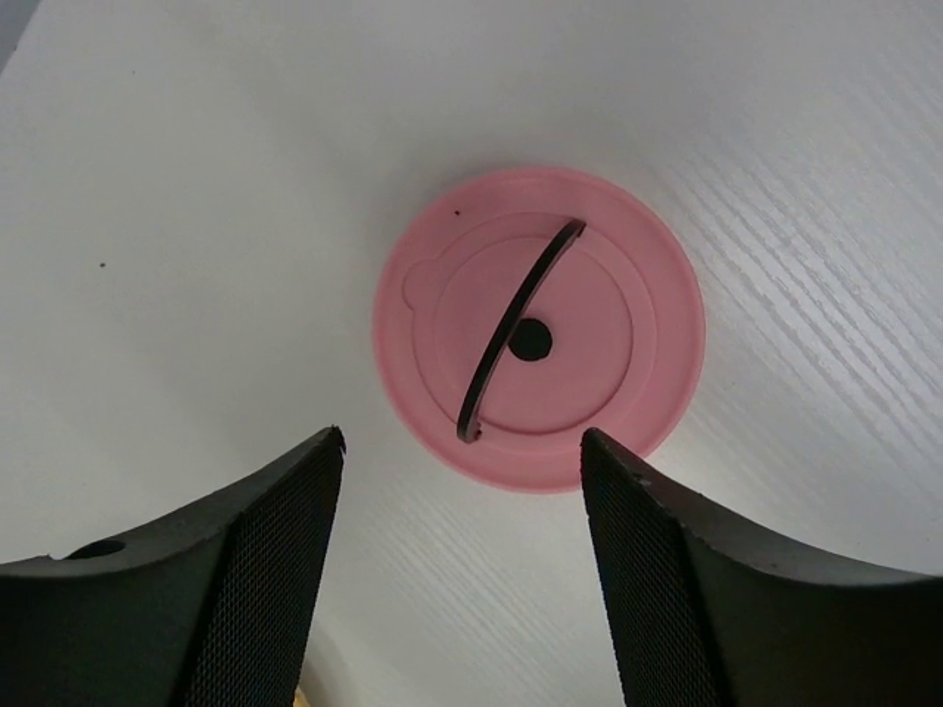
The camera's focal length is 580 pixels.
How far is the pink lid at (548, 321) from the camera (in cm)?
21.9
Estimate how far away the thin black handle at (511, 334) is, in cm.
20.1
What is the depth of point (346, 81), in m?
0.23
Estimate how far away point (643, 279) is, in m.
0.21
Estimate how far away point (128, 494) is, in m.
0.29
